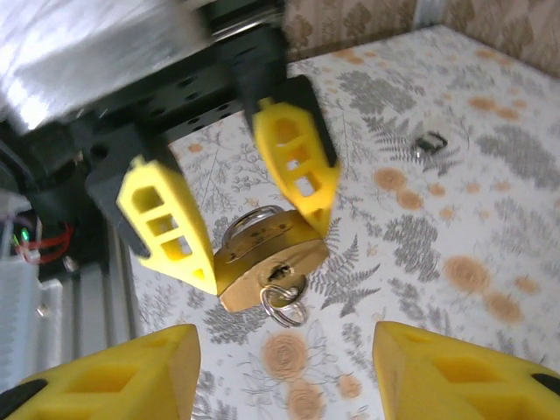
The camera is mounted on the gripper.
[INFO] 3D distance between pixel <347, 405> and pixel <10, 185>: 367 mm
[INFO] 3D distance between pixel <423, 238> and pixel <115, 249>: 341 mm
[INFO] 3D distance between pixel <467, 368> and pixel <546, 66>: 741 mm
[INFO] camera range gap pixel <115, 249> over pixel <10, 185>: 54 mm
[INFO] pixel <347, 405> distance to camera: 266 mm
